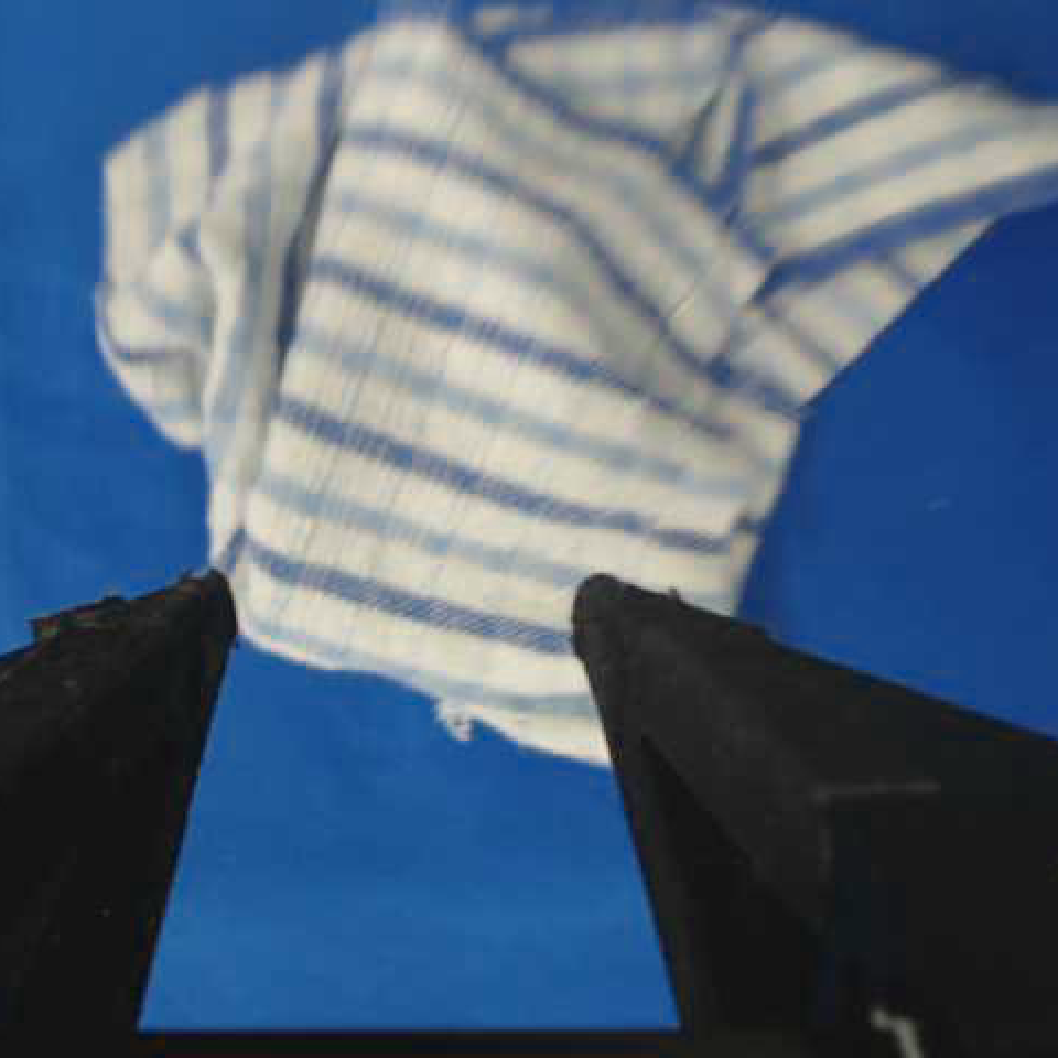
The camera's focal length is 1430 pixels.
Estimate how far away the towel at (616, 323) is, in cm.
30.6
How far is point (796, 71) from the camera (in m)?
0.32
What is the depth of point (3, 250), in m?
0.32
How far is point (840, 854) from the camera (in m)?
0.09
